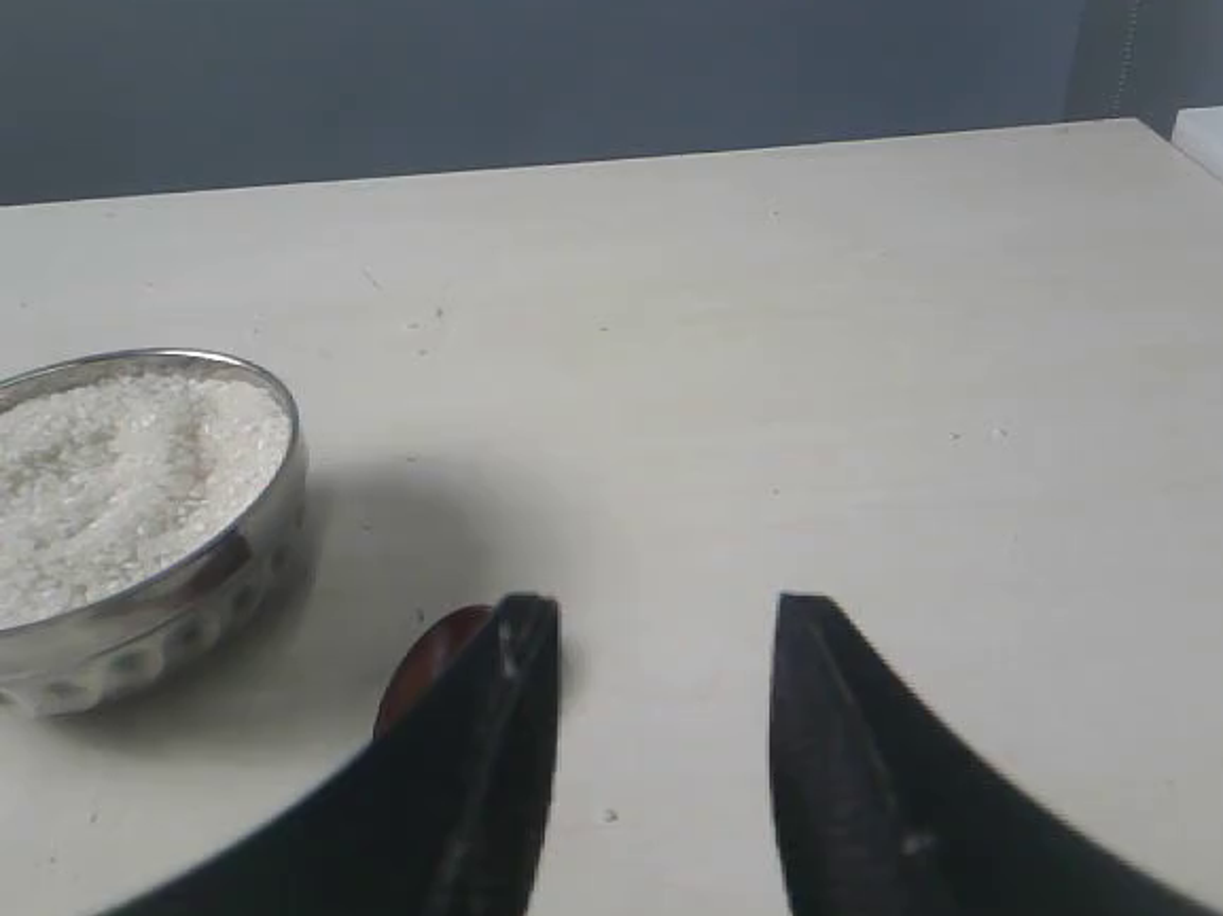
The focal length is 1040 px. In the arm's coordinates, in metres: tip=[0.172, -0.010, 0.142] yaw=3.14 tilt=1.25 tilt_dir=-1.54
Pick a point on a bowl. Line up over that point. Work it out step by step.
Bowl: at (147, 560)
Where the gripper would land: below the picture
Gap right in the picture ≈ -0.159 m
Gap up in the picture ≈ 0.134 m
Picture right, in the arm's axes = (cos(yaw), sin(yaw)) = (cos(3.14), sin(3.14)) = (-1.000, 0.002)
Picture up, in the arm's axes = (-sin(yaw), cos(yaw)) = (-0.002, -1.000)
Move = gap right × picture right + gap up × picture up = -0.159 × (-1.000, 0.002) + 0.134 × (-0.002, -1.000) = (0.159, -0.134) m
New position = tip + move = (0.172, -0.010) + (0.159, -0.134) = (0.331, -0.144) m
Distance to move = √(0.159² + (-0.134)²) = 0.208 m
Lined up to begin with (within 0.02 m)? 0.208 ≥ 0.02, so no
